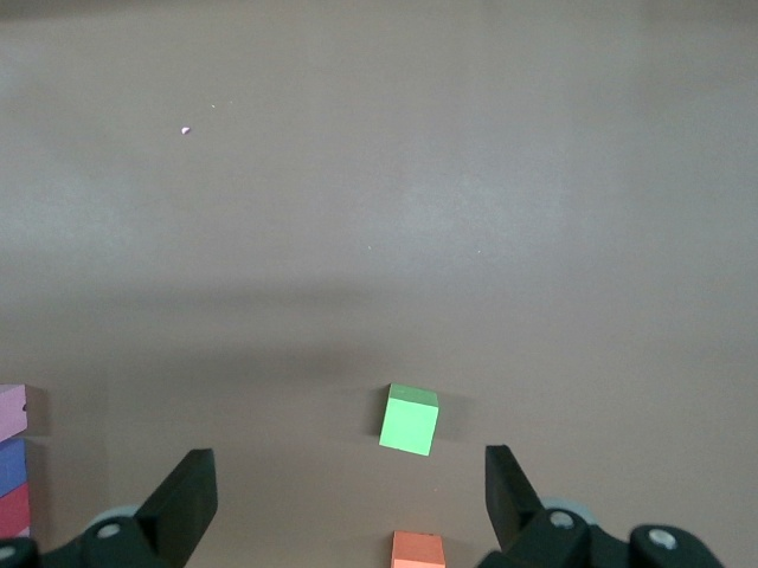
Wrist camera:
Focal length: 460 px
the green cube sideways distance from gripper	right: 49 mm
forward gap from the jaw tips along the approach axis to the green cube	360 mm
